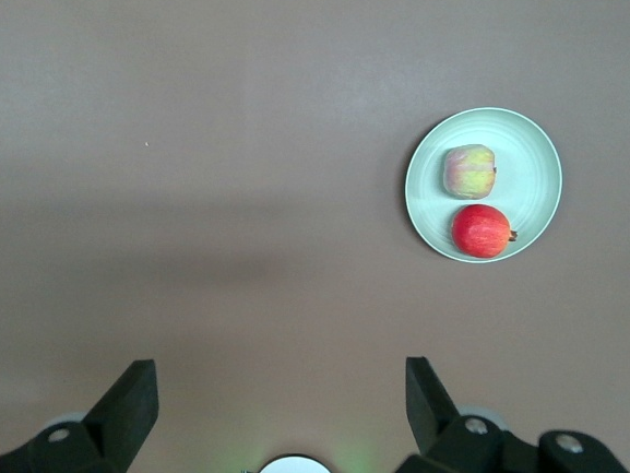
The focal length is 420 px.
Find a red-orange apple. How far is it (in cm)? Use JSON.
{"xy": [482, 232], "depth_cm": 57.7}
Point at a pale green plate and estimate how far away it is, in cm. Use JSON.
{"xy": [526, 140], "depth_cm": 61.4}
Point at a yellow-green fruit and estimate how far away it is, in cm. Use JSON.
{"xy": [468, 172], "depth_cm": 55.6}
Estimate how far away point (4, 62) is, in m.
0.61
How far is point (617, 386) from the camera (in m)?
0.69
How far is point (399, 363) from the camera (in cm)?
68.5
